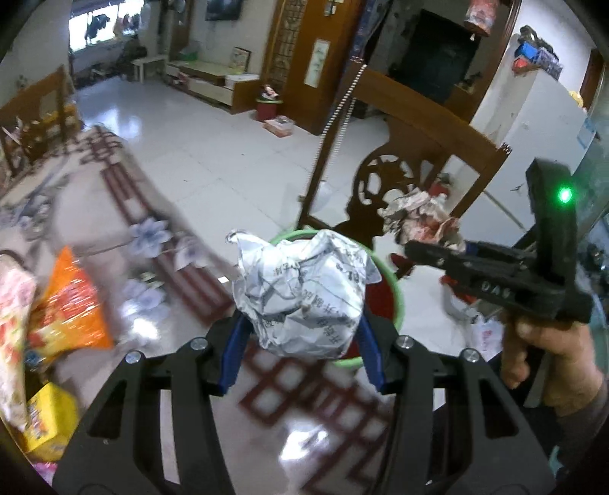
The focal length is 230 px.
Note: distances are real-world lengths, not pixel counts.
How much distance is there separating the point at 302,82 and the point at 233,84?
28.17 inches

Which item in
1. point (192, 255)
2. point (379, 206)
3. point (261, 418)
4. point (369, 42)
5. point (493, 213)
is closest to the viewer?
point (261, 418)

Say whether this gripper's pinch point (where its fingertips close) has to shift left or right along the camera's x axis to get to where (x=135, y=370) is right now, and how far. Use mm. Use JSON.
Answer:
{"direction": "left", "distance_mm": 54}

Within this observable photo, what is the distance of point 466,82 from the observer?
2113mm

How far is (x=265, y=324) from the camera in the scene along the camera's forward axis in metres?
0.089

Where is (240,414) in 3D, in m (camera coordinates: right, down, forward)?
(-0.055, 0.155, 0.159)

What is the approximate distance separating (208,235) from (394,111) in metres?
1.041

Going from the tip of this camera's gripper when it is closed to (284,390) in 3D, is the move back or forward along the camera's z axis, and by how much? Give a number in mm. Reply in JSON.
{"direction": "forward", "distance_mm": 51}

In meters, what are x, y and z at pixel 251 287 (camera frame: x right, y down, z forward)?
(-0.021, 0.020, 0.093)

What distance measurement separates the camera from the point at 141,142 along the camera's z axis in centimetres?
157.1

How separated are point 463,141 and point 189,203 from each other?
1347 millimetres

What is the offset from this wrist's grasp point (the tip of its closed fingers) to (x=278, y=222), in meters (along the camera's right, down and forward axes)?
(-0.140, -0.131, 1.210)

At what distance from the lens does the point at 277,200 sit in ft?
4.774

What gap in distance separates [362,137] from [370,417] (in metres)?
2.729

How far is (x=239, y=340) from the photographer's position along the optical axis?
0.084 meters

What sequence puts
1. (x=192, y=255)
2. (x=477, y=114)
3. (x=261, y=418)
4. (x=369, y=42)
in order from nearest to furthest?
(x=261, y=418), (x=192, y=255), (x=477, y=114), (x=369, y=42)

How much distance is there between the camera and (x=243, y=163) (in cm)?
163.3

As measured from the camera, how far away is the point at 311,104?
1997 mm

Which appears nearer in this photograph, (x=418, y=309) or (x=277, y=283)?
(x=277, y=283)

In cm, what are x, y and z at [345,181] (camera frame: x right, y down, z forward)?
(33.0, -45.3, 178.1)

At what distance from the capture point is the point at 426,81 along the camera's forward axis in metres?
2.649

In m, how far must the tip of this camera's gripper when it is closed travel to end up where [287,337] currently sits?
0.047

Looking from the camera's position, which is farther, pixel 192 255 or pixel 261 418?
pixel 192 255

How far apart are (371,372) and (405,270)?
575 millimetres

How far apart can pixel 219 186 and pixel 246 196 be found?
199 mm

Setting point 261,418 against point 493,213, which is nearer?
point 261,418

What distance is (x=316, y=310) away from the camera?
3.28 inches
